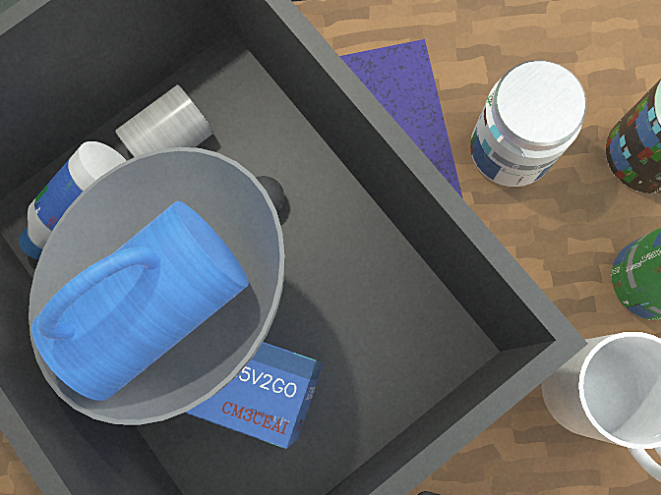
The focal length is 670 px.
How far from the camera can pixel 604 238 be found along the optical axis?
0.571 metres

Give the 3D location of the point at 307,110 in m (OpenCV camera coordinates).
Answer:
(-0.020, -0.116, 0.570)

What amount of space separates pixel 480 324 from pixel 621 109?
232mm

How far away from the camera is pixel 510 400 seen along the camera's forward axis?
38.5 cm

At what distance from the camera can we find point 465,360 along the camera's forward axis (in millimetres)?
554

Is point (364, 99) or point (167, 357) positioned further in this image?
point (167, 357)

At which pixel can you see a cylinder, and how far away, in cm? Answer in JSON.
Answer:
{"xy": [165, 125], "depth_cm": 55.5}

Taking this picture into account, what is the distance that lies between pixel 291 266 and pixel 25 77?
0.250 metres

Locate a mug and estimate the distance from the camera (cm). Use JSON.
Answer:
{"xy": [137, 302], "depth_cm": 39.1}

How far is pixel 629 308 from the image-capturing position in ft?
1.804

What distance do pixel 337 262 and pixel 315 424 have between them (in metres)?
0.136

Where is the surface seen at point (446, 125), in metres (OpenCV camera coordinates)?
(0.103, -0.109, 0.597)

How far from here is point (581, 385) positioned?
454mm

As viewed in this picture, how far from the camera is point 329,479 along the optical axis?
542 millimetres

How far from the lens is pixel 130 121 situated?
0.563m

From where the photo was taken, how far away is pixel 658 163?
1.681 ft

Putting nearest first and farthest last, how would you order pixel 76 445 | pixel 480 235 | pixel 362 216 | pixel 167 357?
pixel 480 235 < pixel 76 445 < pixel 167 357 < pixel 362 216

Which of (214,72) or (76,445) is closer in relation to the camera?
(76,445)

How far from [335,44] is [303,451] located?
0.360 meters
